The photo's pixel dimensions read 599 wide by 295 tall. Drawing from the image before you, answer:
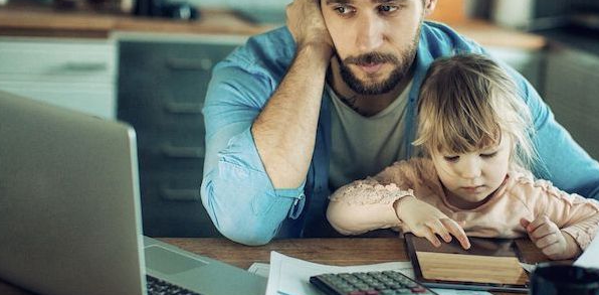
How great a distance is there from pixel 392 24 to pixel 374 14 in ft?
0.13

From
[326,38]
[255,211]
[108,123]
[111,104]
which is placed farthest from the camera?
[111,104]

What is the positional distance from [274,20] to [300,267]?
217 cm

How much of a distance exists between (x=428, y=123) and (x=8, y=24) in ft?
6.04

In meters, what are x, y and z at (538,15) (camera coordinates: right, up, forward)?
(1.02, 0.56, 3.91)

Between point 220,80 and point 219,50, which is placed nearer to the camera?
point 220,80

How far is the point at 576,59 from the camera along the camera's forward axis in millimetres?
3129

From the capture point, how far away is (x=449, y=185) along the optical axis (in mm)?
1601

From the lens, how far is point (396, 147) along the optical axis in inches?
73.3

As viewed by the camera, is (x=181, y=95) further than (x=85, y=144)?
Yes

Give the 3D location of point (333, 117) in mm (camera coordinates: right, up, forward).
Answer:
(68, 61, 1873)

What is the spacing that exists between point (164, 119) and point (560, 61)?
1.40 meters

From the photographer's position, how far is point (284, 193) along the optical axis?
154 centimetres

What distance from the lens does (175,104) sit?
3.19m

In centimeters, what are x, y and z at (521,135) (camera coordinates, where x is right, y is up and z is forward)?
(39, 2, 162)

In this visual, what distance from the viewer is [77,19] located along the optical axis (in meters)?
3.04

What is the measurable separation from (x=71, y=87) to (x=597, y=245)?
2.21 m

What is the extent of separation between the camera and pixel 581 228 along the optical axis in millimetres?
1431

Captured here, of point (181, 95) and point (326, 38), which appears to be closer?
point (326, 38)

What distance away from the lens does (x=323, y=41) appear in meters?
1.74

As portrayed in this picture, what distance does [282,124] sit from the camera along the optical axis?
1.57m

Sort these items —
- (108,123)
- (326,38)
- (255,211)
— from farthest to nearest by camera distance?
(326,38)
(255,211)
(108,123)

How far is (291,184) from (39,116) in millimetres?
588
